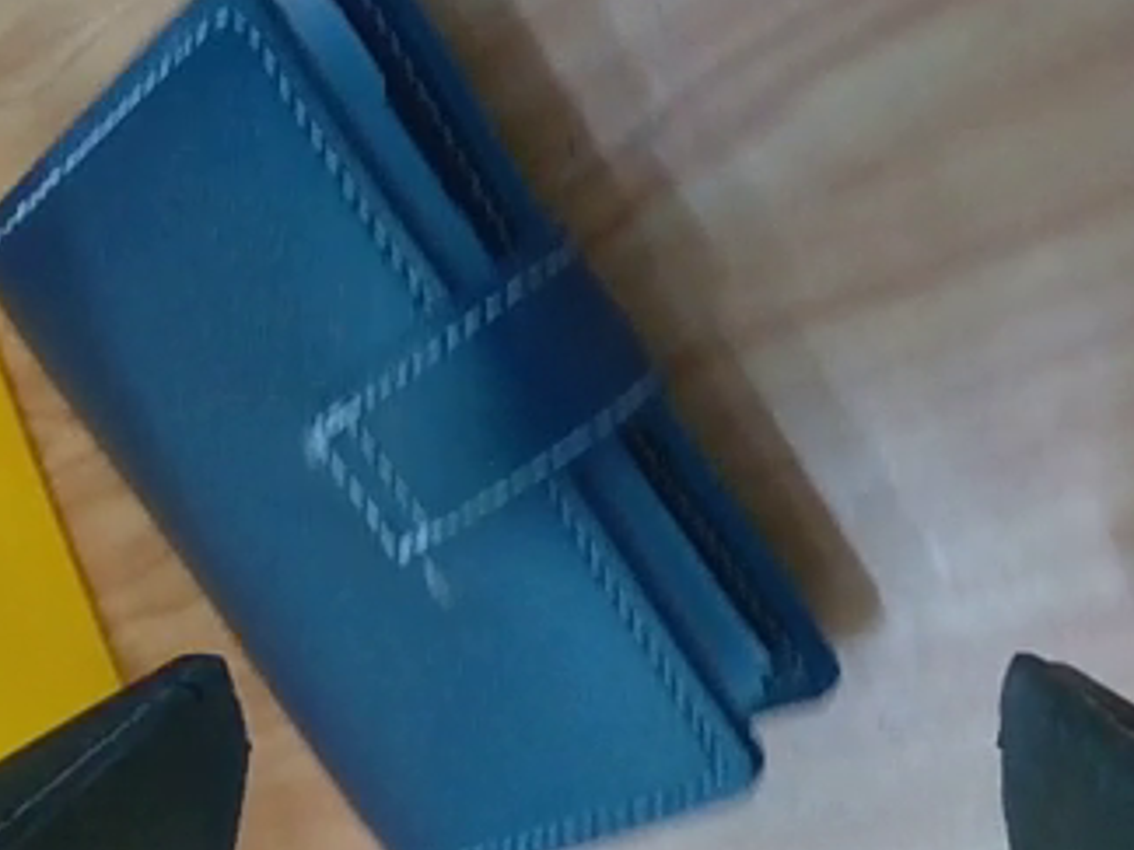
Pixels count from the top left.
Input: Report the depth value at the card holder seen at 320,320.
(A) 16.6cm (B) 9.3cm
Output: (A) 16.6cm
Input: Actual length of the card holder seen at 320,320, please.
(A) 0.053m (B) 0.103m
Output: (B) 0.103m
